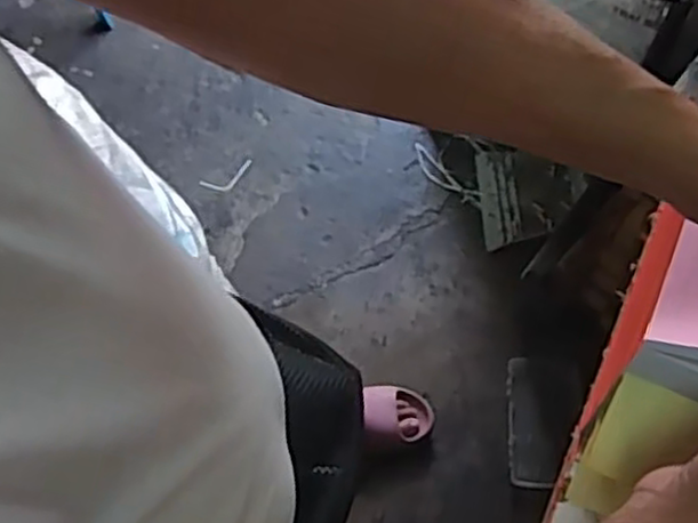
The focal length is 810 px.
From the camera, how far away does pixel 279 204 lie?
1.777 meters

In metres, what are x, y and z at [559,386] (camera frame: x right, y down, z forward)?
(0.395, 0.236, 1.470)

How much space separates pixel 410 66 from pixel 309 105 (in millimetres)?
1561

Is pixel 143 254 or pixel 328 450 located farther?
pixel 328 450

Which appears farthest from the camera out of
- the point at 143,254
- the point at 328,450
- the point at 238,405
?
the point at 328,450

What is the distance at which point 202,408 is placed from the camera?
35.1 cm

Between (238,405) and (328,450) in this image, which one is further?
(328,450)

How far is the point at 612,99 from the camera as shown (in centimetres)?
33.7

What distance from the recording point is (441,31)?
0.349m

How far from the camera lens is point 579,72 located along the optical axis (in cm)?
33.9

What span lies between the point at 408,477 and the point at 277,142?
810mm

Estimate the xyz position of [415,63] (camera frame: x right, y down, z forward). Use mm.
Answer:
(29, -81, 355)

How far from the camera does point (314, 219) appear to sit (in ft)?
5.720

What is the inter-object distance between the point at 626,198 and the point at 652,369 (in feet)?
2.363

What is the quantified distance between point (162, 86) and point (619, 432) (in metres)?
1.695

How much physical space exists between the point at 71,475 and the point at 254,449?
0.429 ft

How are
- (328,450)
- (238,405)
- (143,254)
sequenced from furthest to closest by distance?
1. (328,450)
2. (238,405)
3. (143,254)

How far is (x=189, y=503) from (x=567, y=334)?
1260mm

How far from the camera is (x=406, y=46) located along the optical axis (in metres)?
0.353

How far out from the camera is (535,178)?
67.96 inches

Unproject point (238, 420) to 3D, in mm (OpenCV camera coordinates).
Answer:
(-51, 76, 379)

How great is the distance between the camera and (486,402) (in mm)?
1505
